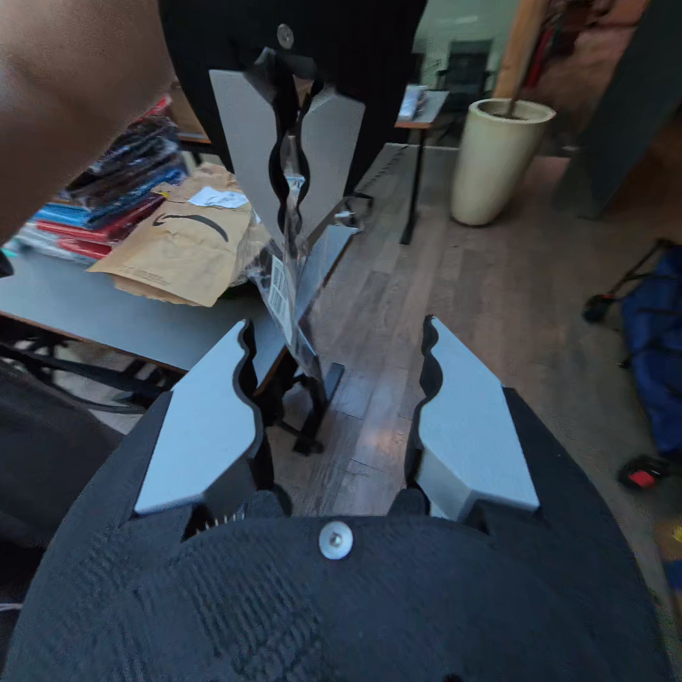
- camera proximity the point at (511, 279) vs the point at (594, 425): The point at (594, 425).
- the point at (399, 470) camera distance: 1.37 meters.
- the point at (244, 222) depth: 0.77 meters.
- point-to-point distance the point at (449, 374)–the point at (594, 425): 1.91 meters.
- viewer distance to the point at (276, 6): 0.09 meters.
